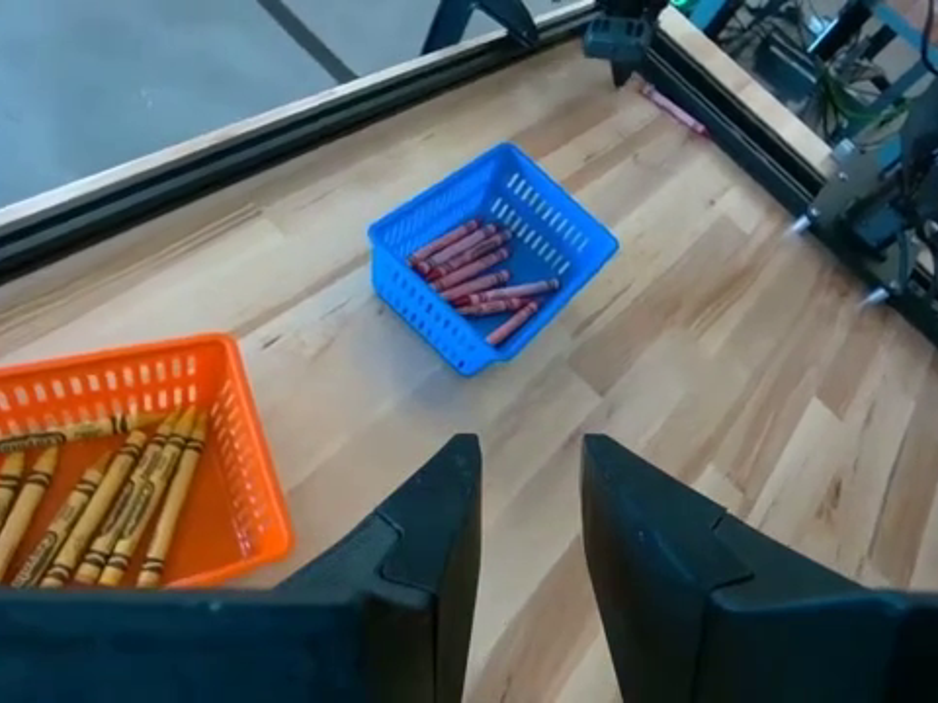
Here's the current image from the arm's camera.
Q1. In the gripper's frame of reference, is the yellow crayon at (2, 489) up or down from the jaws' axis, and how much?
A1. Down: 9.6 cm.

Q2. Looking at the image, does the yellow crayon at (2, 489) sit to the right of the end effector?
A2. No.

